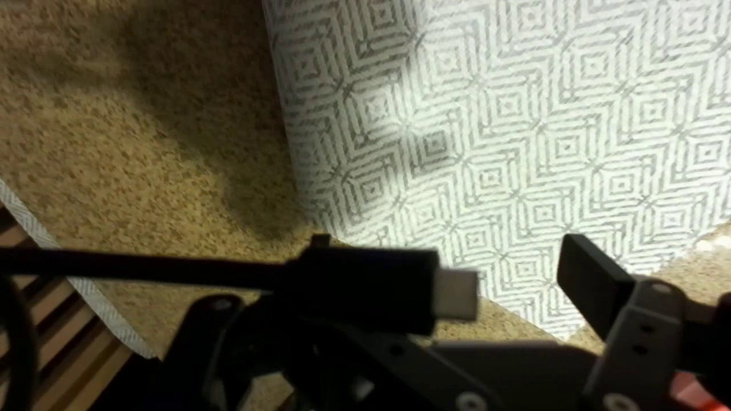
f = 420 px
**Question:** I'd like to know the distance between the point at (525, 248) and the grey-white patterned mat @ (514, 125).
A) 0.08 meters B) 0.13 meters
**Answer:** B

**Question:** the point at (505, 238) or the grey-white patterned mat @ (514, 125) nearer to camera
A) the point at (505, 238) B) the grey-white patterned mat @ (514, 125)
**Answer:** B

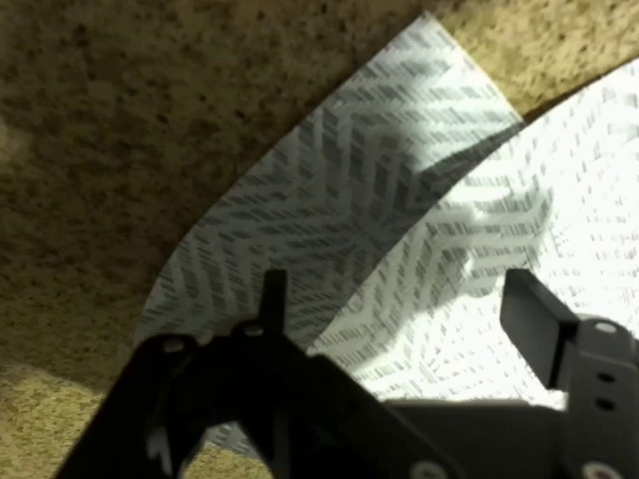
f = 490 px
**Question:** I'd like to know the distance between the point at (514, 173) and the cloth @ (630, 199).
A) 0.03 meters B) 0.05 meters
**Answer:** B

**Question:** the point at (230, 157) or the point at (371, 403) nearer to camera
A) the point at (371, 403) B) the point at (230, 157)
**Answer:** A

